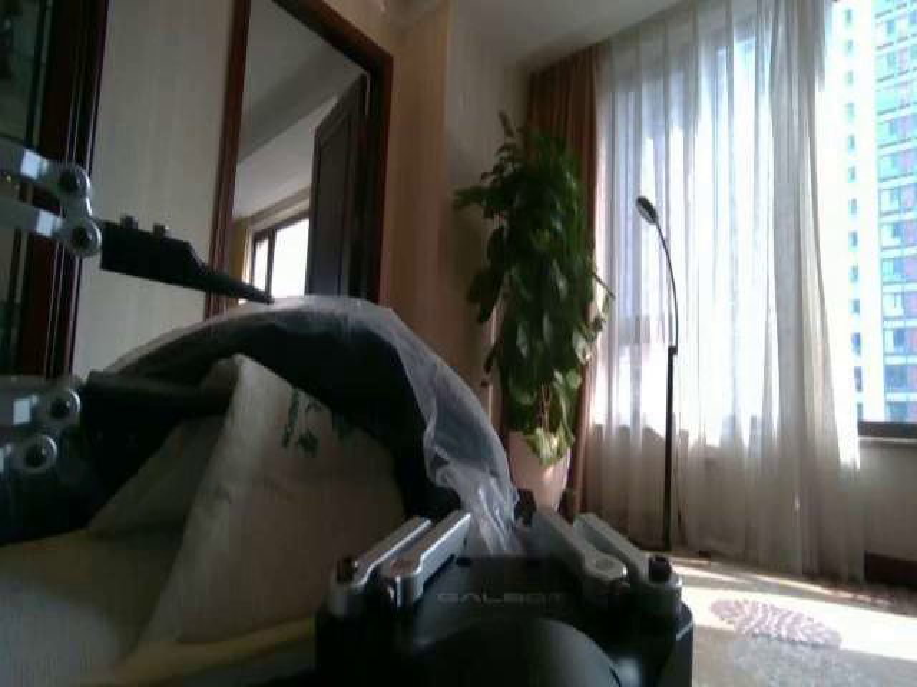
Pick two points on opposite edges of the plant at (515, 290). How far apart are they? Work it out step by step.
Actual span ≈ 65.1 cm
Endpoints: (470, 301), (596, 272)
Span in the image = sqrt((596 - 470)^2 + (301 - 272)^2) = 129 px
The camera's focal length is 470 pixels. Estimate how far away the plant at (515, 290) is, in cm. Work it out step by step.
Distance from the camera = focal length * actual span / span in the image = 470 * 65.1 / 129 = 237.2 cm
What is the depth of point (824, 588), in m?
1.855
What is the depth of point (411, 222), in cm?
261.7
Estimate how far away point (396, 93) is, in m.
2.787
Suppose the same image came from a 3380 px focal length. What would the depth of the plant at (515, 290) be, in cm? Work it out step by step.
Distance from the camera = focal length * actual span / span in the image = 3380 * 65.1 / 129 = 1705.7 cm
